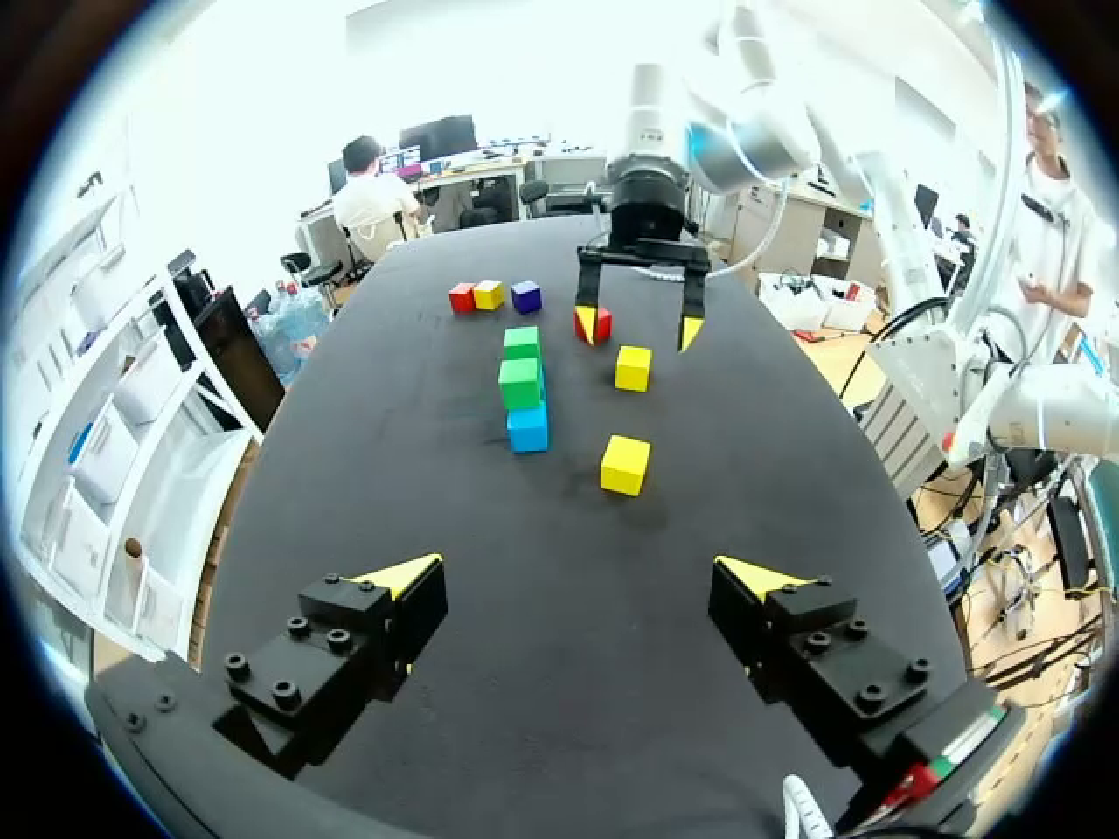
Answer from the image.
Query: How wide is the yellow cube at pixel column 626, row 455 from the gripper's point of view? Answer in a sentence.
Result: From the image, the width of the yellow cube at pixel column 626, row 455 is estimated at 3.3 cm.
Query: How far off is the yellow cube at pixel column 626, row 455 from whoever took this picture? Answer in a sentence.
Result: The photo places the yellow cube at pixel column 626, row 455 at a depth of 27.0 cm.
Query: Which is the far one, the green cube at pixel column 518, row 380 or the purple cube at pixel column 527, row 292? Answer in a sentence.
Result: Comparing the purple cube at pixel column 527, row 292 and the green cube at pixel column 518, row 380, the more distant object is the purple cube.
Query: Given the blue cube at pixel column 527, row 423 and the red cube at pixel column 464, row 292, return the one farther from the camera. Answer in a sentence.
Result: From the camera's viewpoint, the farther of the blue cube at pixel column 527, row 423 and the red cube at pixel column 464, row 292 is the red cube.
